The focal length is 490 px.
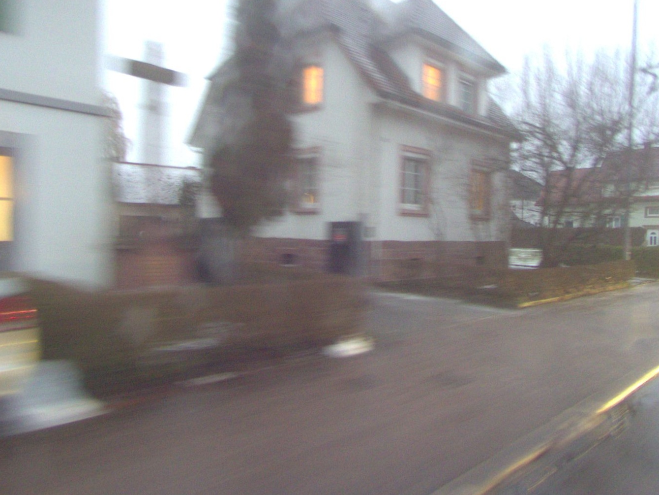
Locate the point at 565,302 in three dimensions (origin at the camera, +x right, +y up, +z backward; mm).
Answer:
(4860, -1079, -10494)

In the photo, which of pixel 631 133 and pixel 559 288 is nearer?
pixel 559 288

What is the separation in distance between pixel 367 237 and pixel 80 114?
7098 mm

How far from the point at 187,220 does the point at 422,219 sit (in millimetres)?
8098

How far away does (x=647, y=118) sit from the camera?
11816 mm

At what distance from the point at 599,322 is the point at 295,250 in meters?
8.16

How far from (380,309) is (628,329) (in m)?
3.82

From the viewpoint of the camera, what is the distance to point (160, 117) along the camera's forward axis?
701cm

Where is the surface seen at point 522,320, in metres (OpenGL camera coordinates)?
(3.12, -1.14, -8.17)

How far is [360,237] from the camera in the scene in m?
12.6

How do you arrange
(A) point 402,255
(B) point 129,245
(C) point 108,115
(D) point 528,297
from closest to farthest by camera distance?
(B) point 129,245 → (C) point 108,115 → (D) point 528,297 → (A) point 402,255

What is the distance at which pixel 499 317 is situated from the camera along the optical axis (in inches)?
329

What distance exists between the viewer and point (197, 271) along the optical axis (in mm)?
11354

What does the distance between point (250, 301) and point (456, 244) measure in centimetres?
1129

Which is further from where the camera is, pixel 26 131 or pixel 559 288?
pixel 559 288

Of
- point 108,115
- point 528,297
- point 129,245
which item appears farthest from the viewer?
point 528,297

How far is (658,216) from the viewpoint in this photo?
46565 millimetres

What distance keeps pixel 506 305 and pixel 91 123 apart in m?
8.07

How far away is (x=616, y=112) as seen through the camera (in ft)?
43.9

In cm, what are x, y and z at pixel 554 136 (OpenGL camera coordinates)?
(613, 291, -1370)

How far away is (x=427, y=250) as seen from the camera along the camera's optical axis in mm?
14183

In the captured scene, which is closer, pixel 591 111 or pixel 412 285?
pixel 412 285

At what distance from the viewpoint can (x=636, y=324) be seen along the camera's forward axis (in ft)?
27.1
